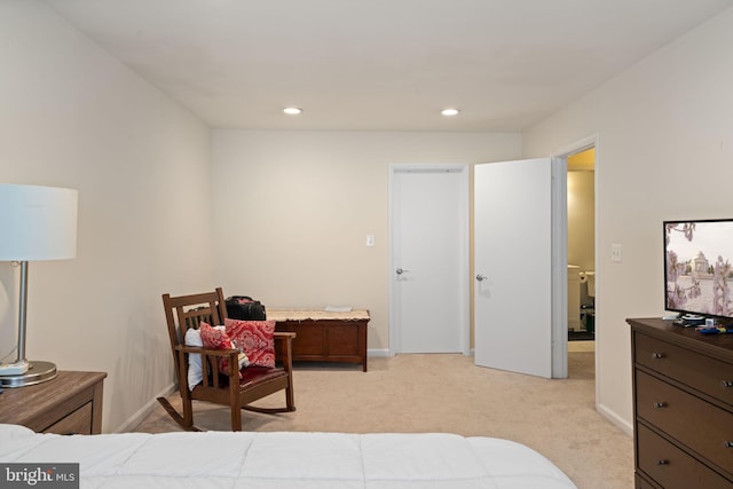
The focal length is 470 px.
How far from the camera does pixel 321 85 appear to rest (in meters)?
3.50

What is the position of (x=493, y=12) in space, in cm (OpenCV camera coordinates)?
(64, -117, 237)

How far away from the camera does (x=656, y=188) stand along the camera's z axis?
2.86 m

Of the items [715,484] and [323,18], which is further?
[323,18]

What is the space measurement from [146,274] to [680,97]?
3595mm

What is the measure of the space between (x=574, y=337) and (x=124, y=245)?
5440mm

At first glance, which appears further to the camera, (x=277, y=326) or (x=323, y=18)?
(x=277, y=326)

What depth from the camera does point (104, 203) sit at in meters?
2.85

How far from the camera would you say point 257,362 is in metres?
3.28

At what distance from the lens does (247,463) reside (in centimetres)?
120

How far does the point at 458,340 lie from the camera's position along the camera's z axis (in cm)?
523

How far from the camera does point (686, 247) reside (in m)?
2.39

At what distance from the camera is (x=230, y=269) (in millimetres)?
5000

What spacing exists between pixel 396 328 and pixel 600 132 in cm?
279

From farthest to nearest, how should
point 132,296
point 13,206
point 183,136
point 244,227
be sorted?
point 244,227 > point 183,136 > point 132,296 > point 13,206

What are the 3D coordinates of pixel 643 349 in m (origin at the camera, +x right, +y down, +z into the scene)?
(1.31, 0.50, 2.24)

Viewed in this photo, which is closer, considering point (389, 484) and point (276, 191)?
point (389, 484)

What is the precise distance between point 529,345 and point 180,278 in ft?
10.6

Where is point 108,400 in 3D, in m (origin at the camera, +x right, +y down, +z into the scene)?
(-1.58, 0.95, 2.89)

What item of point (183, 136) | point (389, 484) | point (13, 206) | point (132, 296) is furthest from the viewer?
point (183, 136)

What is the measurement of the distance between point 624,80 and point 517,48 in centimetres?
91

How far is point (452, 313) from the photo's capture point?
205 inches

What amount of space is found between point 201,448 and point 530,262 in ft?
12.2
